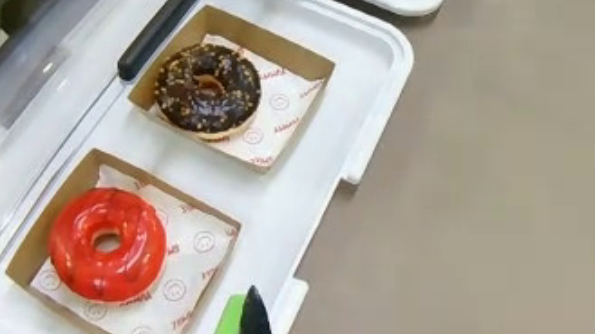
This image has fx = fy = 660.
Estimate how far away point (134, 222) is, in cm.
46.5
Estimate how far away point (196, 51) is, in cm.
57.5
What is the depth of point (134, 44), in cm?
36.2
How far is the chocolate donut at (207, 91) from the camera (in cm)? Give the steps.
True size ≈ 9.1 cm
Opposite edges: (163, 67), (254, 113)
Apparent size = sqrt((254 - 163)^2 + (113 - 67)^2) = 102 px
Distance from the camera = focal length * true size / apparent size = 660 * 9.1 / 102 = 58.9 cm
